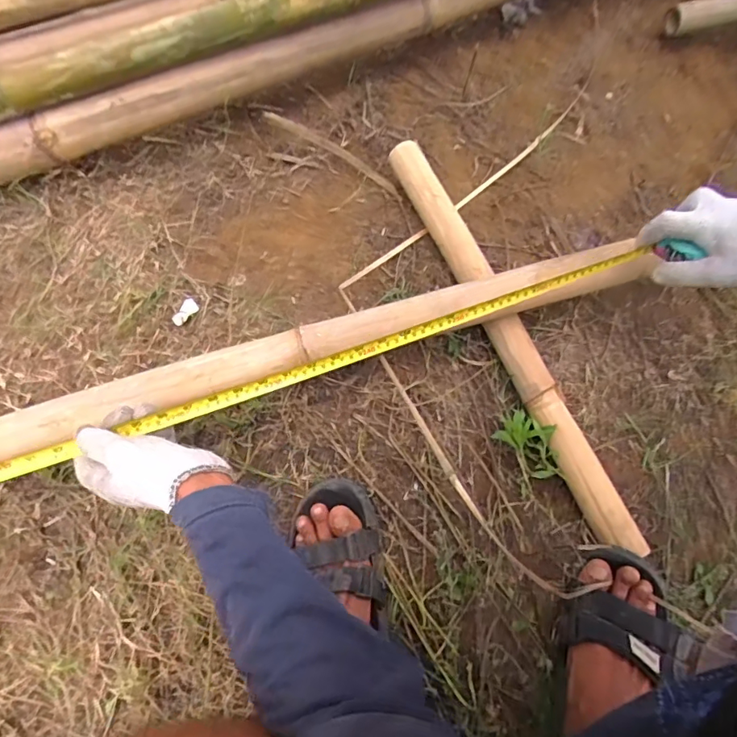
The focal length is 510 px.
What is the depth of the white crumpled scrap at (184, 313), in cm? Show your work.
Edges: (172, 322), (196, 302)
Physical size ≈ 4.5 cm
Size in pixels = √((196 - 172)² + (322 - 302)²) = 31 px
Depth = focal length × physical size / size in pixels = 510 × 4.5 / 31 = 74.0 cm
